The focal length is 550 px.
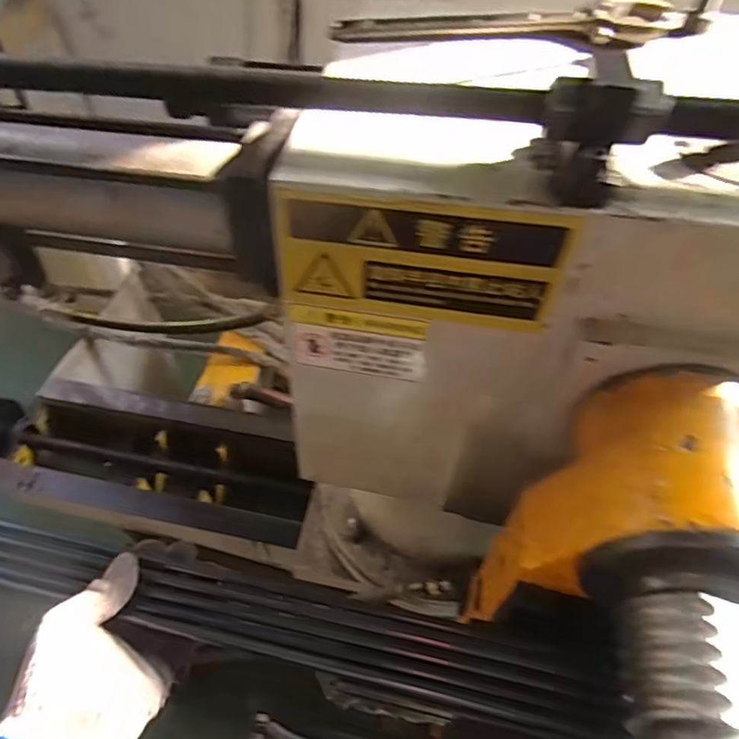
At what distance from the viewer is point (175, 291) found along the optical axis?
1.46 metres

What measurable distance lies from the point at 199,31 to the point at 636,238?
1640 mm

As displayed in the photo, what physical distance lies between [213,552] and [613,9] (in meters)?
0.97

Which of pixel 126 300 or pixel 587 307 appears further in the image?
pixel 126 300

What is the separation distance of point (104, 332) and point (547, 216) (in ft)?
3.87

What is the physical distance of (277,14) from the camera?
1541 millimetres

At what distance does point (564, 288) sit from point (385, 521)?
511 mm

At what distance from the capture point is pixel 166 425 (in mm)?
1105

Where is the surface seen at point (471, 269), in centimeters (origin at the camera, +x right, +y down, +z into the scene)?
(7.0, -6.9, 40.8)

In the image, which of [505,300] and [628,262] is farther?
[505,300]

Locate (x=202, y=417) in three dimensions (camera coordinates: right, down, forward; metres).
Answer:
(-0.357, 0.105, 1.140)

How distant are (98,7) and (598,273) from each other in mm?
1817

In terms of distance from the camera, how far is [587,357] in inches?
16.65

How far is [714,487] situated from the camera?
0.35 meters

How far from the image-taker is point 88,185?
466 mm

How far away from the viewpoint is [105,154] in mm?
462

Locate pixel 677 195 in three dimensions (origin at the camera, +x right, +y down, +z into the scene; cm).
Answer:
(18.6, -10.4, 36.7)

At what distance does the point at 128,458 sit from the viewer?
43.25 inches

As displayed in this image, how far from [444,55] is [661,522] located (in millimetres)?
418

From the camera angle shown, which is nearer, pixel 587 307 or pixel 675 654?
pixel 675 654

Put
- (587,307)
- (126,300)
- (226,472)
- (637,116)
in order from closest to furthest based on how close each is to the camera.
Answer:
(637,116) → (587,307) → (226,472) → (126,300)

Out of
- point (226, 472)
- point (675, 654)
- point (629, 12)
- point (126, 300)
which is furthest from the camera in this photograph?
point (126, 300)

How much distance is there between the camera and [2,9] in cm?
149.8
